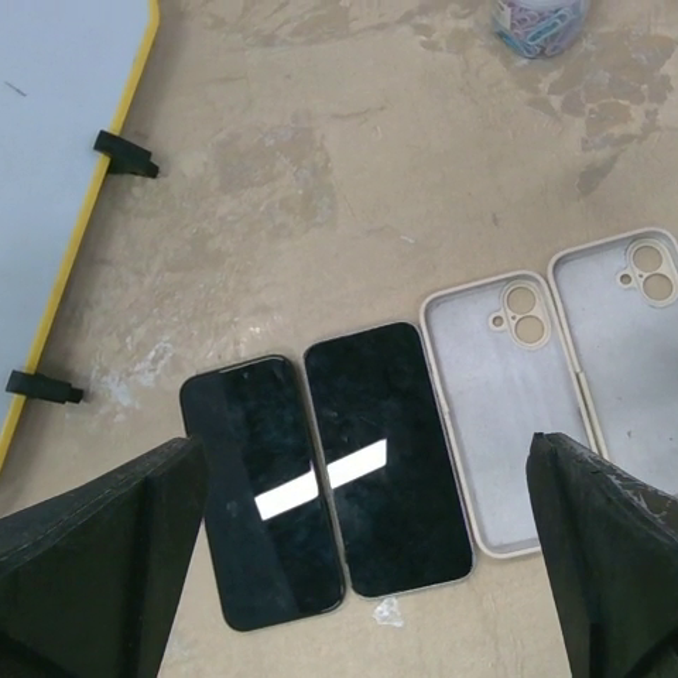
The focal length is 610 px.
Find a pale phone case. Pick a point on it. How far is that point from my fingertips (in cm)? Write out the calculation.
Where the fingertips would meet: pixel (369, 447), depth ≈ 14.8 cm
Pale phone case: pixel (506, 391), depth ≈ 34.3 cm
Ahead = object depth - fingertip depth = 34.3 - 14.8 = 19.5 cm
Right of the fingertips ≈ 6.7 cm
Down from the fingertips ≈ 0.2 cm
Total distance = √(ahead² + right² + down²) = √(19.5² + 6.7² + 0.2²) = 20.6 cm
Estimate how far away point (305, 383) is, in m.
0.356
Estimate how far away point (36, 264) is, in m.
0.346
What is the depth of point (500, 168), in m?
0.368
